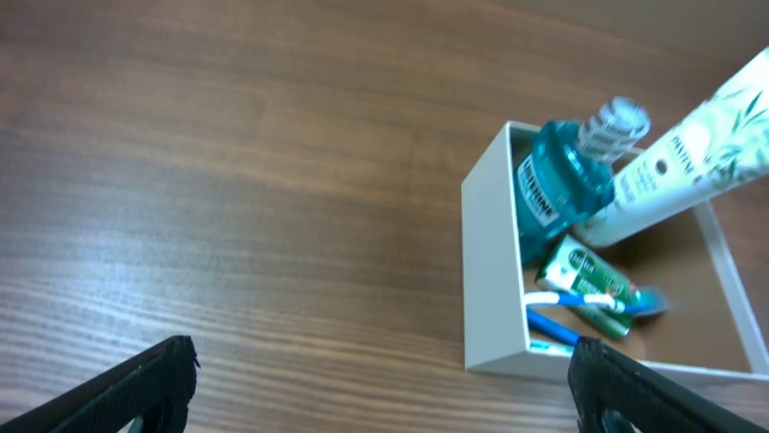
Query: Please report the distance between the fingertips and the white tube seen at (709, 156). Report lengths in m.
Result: 0.296
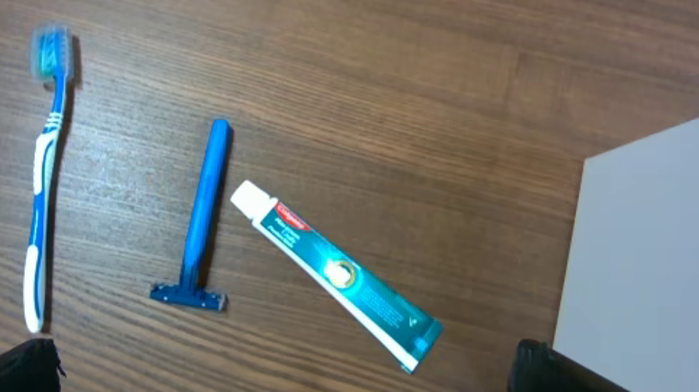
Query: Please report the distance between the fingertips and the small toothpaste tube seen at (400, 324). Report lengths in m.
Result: 0.190
